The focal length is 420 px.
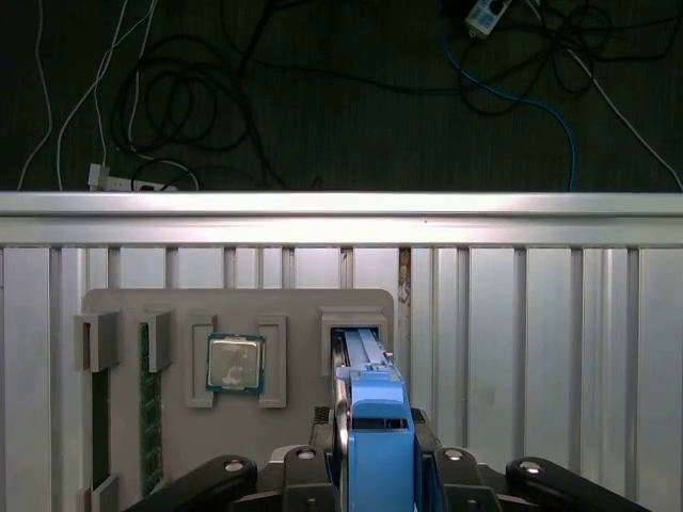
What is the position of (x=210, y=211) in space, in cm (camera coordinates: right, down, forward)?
(-8.9, -3.4, 28.7)

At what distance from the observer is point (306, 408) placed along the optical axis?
0.280 meters

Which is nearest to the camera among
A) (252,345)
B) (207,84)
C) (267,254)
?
(252,345)

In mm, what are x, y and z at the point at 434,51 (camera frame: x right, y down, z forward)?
(251, -564, 1126)

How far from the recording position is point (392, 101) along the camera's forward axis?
1.127 metres

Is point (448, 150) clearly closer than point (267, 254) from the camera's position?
No

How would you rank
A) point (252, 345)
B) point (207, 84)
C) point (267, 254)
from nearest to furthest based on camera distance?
point (252, 345)
point (267, 254)
point (207, 84)

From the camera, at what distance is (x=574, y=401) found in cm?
29.4

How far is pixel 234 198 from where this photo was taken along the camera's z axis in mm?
287

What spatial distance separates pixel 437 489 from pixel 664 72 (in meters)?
1.458

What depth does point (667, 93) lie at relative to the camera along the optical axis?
113.8 centimetres

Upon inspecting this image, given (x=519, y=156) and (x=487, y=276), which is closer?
(x=487, y=276)

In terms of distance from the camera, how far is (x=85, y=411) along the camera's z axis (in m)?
0.270

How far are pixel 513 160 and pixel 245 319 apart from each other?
3.466 ft

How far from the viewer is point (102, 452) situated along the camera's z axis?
0.275 metres

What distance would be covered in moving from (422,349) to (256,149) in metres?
0.947

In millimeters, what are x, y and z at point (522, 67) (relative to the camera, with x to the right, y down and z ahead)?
(489, -525, 1131)

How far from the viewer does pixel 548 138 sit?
1.137 metres

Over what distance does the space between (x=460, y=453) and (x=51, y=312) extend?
0.291m

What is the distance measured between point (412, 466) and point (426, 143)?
109.2cm

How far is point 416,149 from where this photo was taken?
1130 millimetres

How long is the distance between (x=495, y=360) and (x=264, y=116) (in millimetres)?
996
